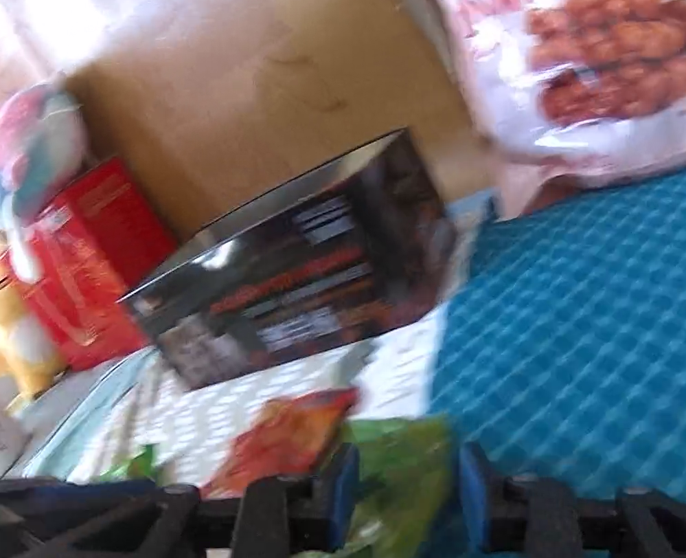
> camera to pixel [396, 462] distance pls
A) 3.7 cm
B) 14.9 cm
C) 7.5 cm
B) 14.9 cm
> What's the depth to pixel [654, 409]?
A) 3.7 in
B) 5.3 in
B) 5.3 in
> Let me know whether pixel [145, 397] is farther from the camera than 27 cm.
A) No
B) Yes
B) Yes
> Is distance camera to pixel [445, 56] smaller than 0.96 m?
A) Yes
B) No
A) Yes
